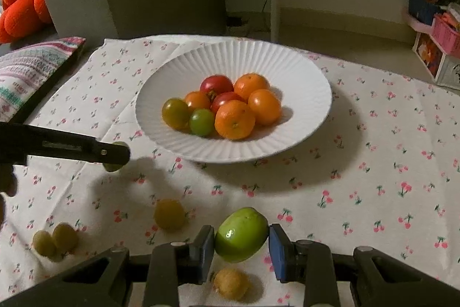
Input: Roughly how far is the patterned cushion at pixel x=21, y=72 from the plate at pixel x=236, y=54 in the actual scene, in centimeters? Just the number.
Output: 39.9
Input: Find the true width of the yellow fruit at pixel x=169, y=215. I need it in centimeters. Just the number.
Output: 3.0
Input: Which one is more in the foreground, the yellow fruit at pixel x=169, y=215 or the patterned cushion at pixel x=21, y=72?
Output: yellow fruit
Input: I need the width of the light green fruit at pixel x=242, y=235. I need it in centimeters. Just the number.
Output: 3.1
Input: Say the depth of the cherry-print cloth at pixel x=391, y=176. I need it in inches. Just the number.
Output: 9.9
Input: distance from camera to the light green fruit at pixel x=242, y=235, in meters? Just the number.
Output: 0.132
